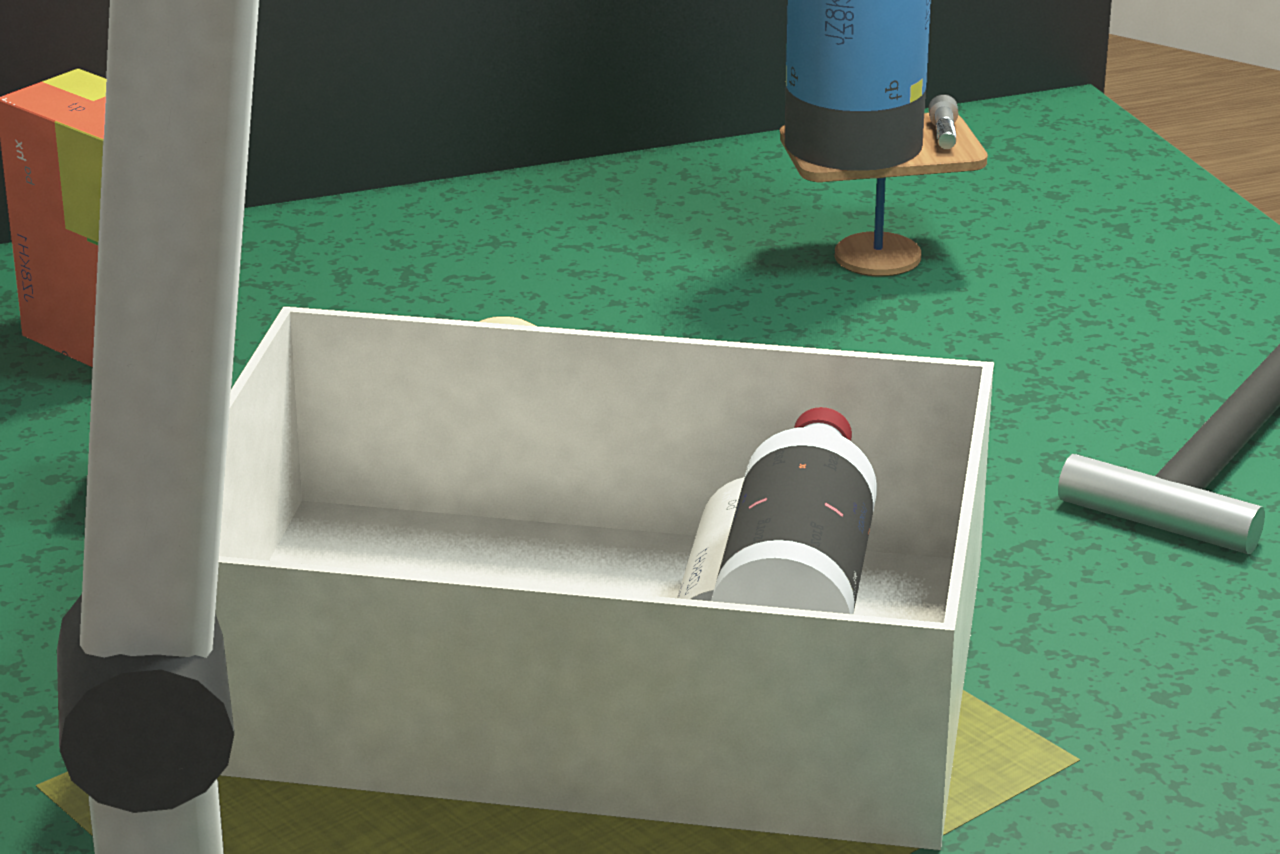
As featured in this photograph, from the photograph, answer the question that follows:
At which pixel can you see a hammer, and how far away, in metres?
(1187, 474), 1.611 metres

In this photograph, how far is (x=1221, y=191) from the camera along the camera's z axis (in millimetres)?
2002

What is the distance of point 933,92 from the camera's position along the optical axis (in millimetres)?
2128

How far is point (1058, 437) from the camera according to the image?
169.6cm

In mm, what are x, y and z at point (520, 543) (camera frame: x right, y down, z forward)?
(-65, 63, 1584)

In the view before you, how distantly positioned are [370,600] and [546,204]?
2.253ft

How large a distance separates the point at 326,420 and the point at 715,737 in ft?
1.18

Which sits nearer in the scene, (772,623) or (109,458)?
(109,458)

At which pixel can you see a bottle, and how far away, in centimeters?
(801, 520), 136.3 centimeters

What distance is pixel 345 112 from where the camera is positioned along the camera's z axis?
197.1 cm

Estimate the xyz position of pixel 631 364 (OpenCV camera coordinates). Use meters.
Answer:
(-0.004, -0.033, 1.548)

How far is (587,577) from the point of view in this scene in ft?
5.10

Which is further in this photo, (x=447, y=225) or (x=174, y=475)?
(x=447, y=225)

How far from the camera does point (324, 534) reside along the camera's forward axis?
1593mm

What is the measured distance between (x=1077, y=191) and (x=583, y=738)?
786 millimetres

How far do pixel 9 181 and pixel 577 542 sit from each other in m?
0.44

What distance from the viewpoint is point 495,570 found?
156.0 cm

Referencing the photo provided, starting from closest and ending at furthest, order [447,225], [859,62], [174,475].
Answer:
[174,475] → [859,62] → [447,225]

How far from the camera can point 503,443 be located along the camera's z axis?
158.5 centimetres
